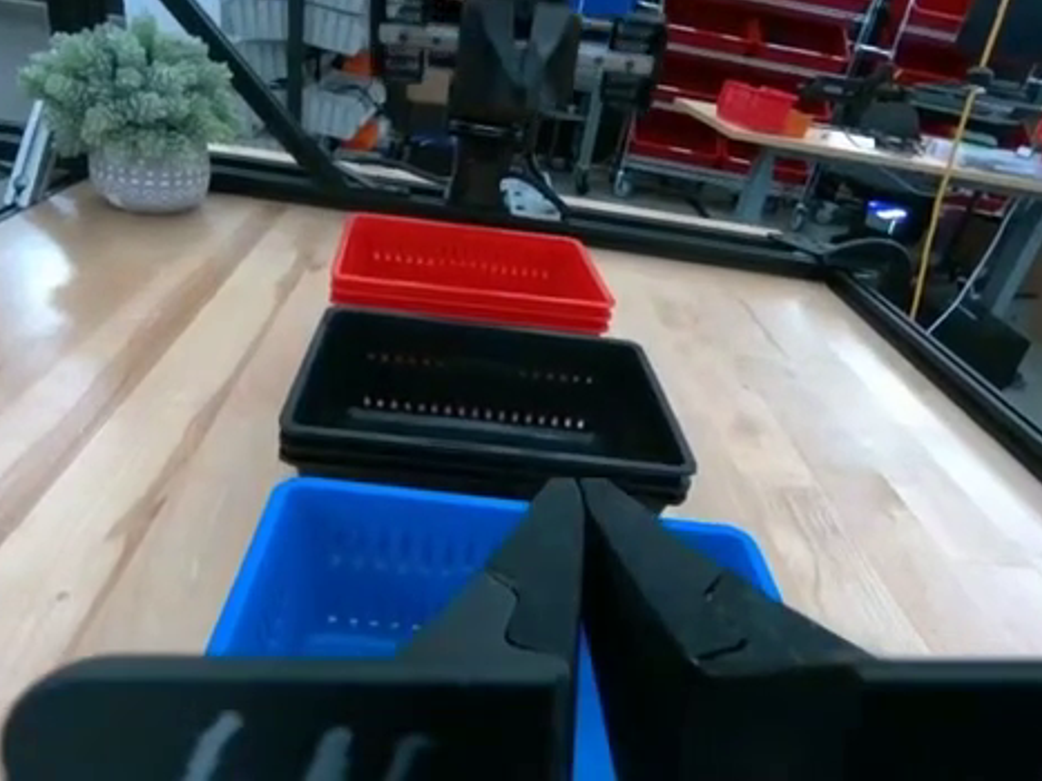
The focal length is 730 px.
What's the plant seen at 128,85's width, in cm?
approximately 13.2 cm

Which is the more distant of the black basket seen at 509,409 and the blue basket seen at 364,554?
the black basket

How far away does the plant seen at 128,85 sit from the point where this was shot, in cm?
approximately 52.1 cm

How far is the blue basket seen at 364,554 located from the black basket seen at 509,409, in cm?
approximately 15.2 cm

